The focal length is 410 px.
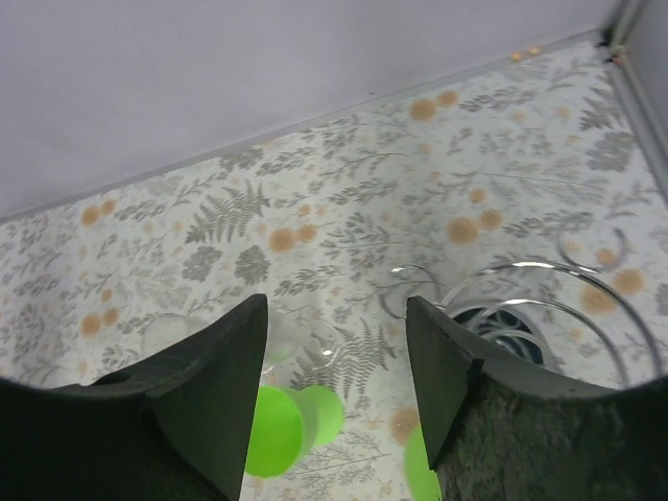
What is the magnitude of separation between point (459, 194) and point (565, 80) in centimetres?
22.4

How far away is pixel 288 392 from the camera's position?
402 mm

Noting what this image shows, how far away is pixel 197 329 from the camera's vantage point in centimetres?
41.1

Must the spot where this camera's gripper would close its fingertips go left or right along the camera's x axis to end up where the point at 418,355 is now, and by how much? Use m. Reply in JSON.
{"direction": "right", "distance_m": 0.026}

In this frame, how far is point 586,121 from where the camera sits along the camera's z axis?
554 millimetres

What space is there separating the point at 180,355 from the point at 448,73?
0.649 m

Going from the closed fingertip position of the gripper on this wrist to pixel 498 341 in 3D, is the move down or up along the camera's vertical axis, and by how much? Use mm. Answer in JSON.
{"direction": "down", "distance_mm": 86}

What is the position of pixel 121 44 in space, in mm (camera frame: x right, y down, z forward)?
(-260, -254, 486)

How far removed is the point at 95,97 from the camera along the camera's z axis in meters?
0.559

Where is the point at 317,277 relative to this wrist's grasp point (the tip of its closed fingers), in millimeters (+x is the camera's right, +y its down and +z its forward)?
(-28, 13, 446)

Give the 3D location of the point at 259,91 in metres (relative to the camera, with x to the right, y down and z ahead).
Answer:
(-0.116, -0.244, 0.605)

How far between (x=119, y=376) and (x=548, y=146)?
0.609m

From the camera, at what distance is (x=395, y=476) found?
1.638ft

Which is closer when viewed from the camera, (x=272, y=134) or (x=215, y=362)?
(x=215, y=362)

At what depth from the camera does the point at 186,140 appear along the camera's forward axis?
2.242 ft

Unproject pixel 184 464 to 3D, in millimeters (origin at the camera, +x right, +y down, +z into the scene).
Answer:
(-28, 38, 73)

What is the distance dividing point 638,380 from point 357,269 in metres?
0.359

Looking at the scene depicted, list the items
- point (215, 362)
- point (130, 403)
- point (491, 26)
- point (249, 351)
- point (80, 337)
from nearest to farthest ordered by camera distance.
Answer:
point (130, 403), point (215, 362), point (249, 351), point (491, 26), point (80, 337)

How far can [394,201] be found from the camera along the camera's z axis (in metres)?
0.595

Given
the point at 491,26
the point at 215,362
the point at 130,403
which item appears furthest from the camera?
the point at 491,26

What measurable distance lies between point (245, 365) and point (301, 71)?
54.8cm

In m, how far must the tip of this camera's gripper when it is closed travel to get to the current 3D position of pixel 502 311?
0.413

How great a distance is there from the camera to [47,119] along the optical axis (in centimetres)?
58.1

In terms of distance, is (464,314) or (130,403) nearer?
(130,403)

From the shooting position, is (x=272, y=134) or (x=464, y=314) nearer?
(x=464, y=314)

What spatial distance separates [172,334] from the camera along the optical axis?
39.1 centimetres

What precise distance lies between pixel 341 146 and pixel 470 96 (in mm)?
206
